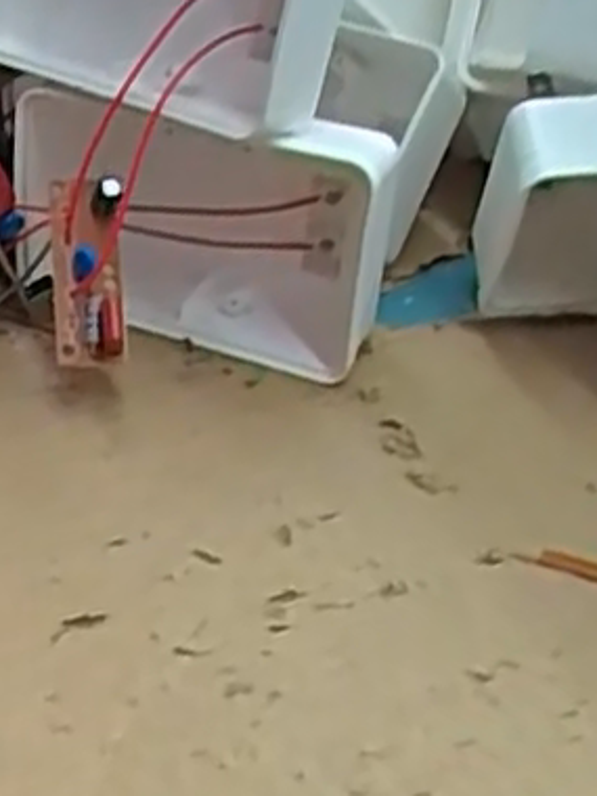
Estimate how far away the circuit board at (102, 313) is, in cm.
30.8
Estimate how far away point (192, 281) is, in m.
0.307
